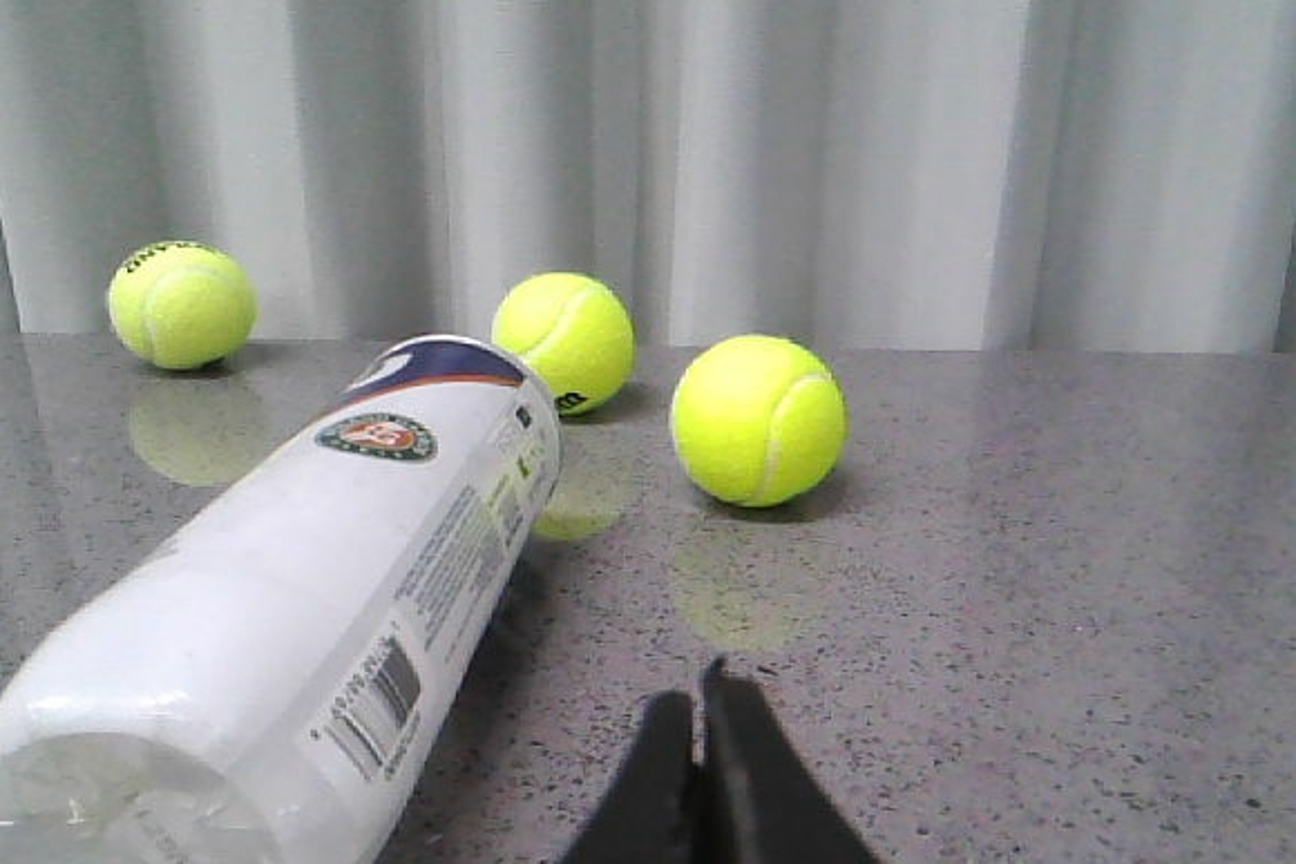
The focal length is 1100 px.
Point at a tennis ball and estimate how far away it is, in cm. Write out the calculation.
Pixel: (760, 409)
Opposite edges: (671, 420), (845, 420)
Apparent size = 845 − 671 = 174 px
Actual size ≈ 6.6 cm
Depth = focal length × actual size ÷ apparent size = 1100 × 6.6 ÷ 174 = 41.7 cm
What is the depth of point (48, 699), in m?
0.18
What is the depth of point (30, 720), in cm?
18.3
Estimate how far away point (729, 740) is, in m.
0.10
